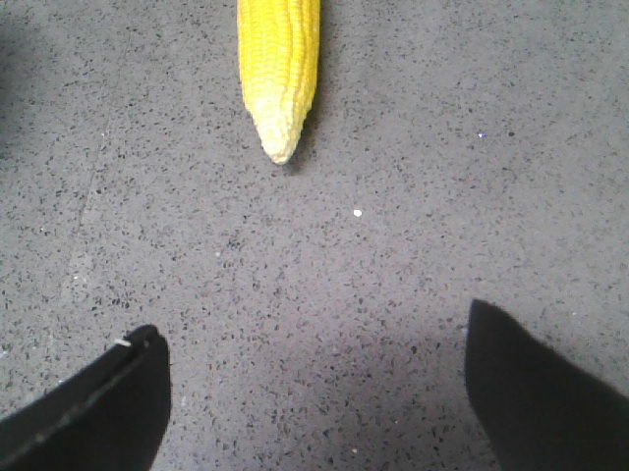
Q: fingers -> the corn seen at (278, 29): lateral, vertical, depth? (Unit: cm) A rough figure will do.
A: 2cm to the left, 8cm up, 18cm forward
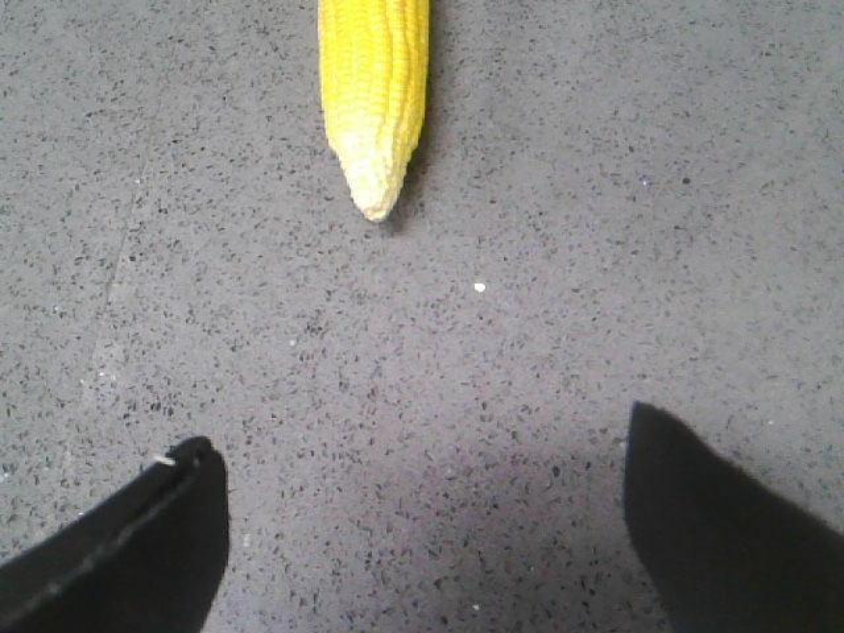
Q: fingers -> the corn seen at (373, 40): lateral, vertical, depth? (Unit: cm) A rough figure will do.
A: 2cm to the left, 8cm up, 18cm forward
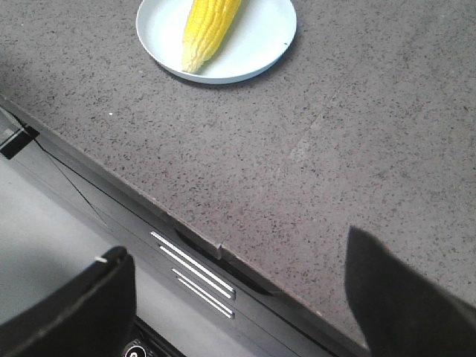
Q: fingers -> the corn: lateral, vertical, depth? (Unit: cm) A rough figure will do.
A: 3cm to the left, 9cm up, 33cm forward
